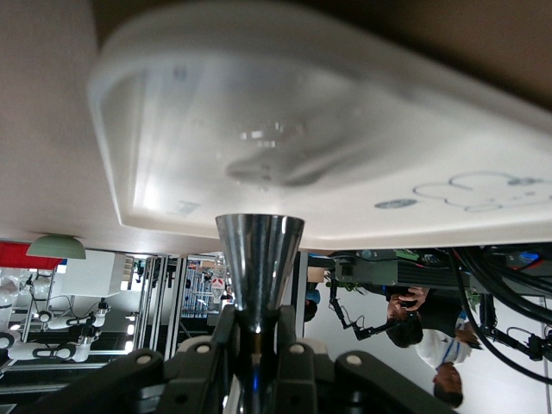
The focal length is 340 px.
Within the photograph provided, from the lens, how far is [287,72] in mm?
71

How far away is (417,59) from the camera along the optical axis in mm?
65

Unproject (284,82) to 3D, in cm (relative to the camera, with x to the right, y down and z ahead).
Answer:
(0.1, -2.9, 7.5)

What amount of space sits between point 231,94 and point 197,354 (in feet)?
0.285

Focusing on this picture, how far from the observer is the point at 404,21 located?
57 mm

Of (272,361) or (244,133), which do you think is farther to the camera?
(272,361)

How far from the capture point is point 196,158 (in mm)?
135

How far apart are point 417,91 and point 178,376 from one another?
3.95 inches

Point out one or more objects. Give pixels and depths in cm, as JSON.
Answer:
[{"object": "shiny metal cone-shaped cup", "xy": [260, 254], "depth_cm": 13.5}, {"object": "green bowl", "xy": [56, 247], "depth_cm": 83.2}, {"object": "tray", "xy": [156, 129], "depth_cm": 10.9}]

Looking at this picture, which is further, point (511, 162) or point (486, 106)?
point (511, 162)

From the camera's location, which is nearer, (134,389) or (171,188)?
(134,389)

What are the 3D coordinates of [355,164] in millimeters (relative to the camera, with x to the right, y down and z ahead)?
(29, -18, 127)

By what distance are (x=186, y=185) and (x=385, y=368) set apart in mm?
132

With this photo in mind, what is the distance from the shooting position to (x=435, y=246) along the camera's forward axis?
25.1 centimetres

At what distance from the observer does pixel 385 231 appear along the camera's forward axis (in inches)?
11.35

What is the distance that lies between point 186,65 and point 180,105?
20mm

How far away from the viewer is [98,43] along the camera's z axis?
0.069 meters

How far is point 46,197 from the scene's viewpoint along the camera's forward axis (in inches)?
10.63
